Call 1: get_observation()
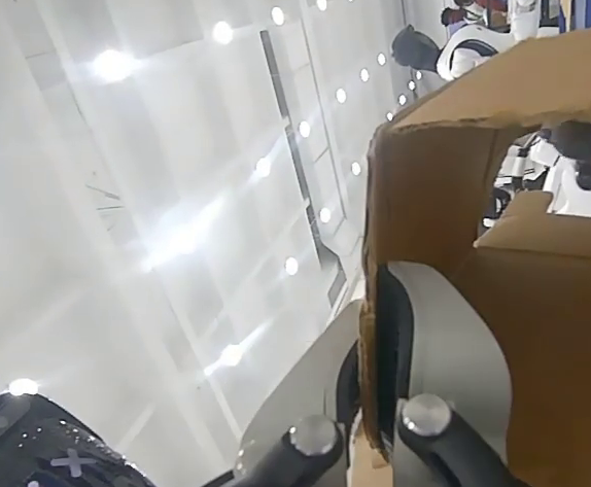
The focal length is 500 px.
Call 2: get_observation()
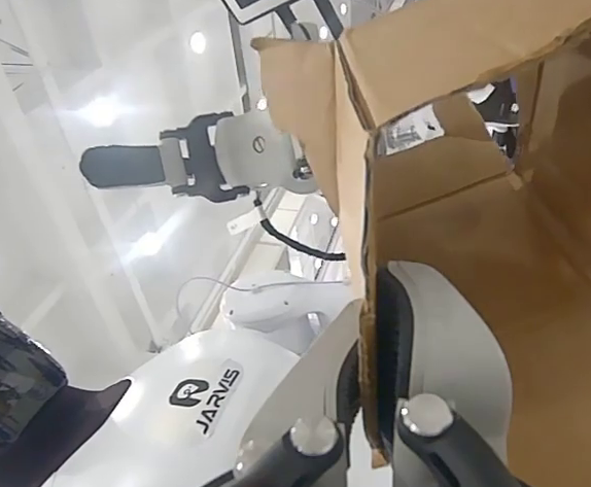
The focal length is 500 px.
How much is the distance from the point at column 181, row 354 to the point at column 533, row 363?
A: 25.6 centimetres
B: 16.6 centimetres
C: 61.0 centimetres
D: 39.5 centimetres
D
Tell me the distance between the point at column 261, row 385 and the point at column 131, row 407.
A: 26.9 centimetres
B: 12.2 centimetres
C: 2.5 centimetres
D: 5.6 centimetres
B
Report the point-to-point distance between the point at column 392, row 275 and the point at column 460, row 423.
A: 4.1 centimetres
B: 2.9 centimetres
A
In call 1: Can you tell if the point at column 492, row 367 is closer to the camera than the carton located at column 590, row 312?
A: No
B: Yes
B
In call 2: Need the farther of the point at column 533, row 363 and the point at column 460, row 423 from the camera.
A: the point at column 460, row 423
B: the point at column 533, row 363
B
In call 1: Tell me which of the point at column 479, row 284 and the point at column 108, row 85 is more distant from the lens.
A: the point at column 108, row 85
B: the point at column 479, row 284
A
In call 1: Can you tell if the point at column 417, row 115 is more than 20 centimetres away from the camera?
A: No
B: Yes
A
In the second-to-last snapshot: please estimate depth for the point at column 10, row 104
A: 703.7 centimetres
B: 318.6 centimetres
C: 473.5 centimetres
B
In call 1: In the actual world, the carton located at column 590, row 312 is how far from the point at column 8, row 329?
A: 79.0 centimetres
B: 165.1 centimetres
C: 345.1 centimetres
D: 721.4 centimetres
C
